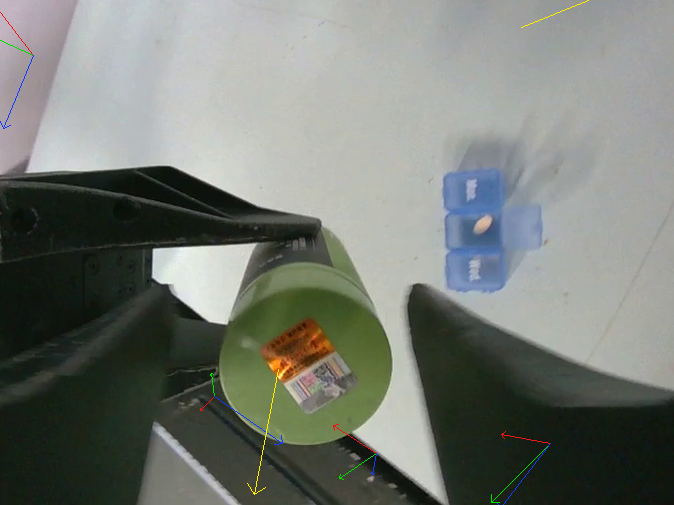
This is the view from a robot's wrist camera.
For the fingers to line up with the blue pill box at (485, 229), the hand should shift thirteen centimetres to the right.
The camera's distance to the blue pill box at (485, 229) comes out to thirty-three centimetres.
